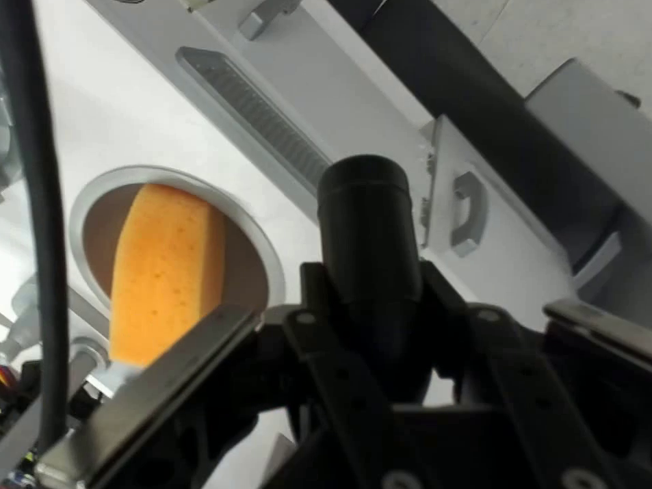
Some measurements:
**Question:** Judging from the image, how far is the spot at pixel (293, 126) from the black bottle at (369, 226)?
**Answer:** The distance is about 20.1cm.

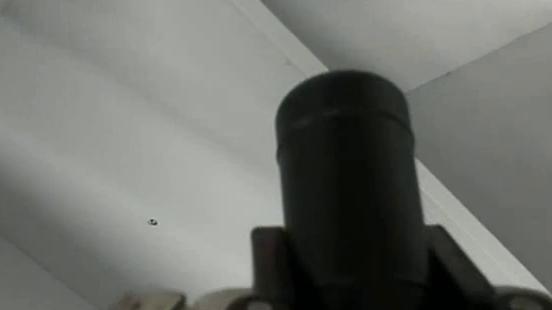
**Question:** Judging from the image, how far is the spot at pixel (237, 247) from the black bottle at (350, 169)?
**Answer:** The distance is about 20.2cm.

